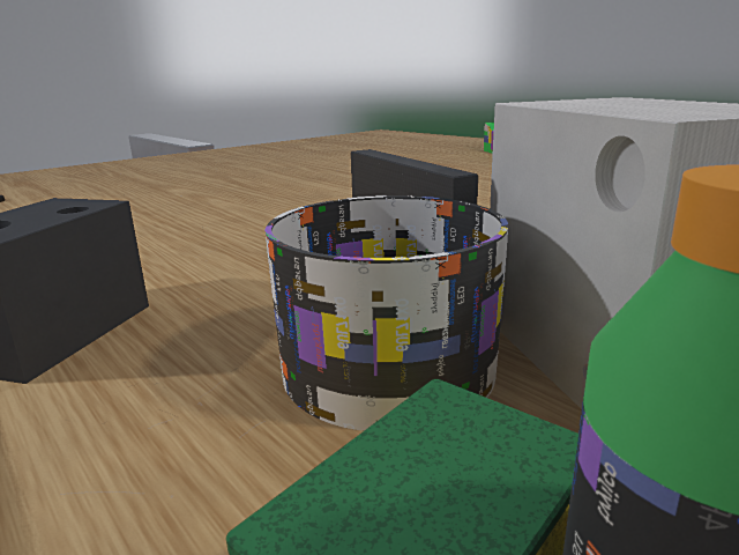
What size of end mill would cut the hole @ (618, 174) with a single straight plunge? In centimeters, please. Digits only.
2.7
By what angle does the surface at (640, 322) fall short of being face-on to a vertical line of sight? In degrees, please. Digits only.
61
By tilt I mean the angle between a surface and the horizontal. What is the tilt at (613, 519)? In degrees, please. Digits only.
90
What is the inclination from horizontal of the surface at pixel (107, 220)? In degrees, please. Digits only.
90
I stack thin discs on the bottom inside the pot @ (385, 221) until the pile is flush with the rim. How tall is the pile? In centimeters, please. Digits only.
7.2
